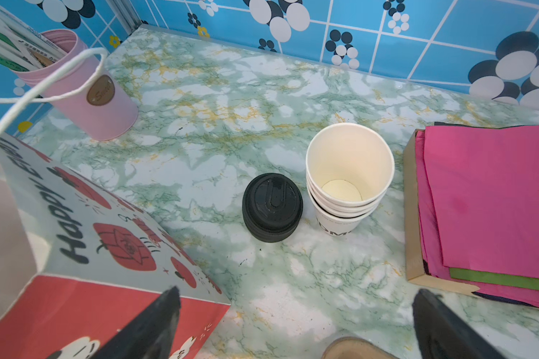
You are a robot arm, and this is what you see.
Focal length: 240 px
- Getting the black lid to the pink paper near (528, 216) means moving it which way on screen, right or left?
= right
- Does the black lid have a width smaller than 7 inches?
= Yes
